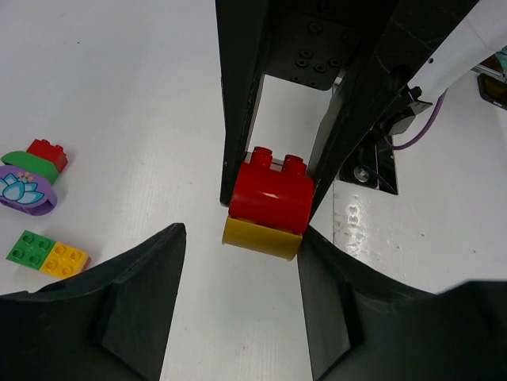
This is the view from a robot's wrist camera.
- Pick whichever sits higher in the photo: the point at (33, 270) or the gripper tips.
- the gripper tips
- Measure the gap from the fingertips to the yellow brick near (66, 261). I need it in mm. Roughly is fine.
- about 246 mm
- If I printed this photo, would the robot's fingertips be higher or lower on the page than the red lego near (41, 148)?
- lower
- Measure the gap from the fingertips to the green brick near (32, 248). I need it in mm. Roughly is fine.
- about 263 mm
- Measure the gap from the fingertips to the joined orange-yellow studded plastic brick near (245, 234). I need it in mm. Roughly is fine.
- about 23 mm
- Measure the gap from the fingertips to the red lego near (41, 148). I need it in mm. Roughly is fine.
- about 310 mm
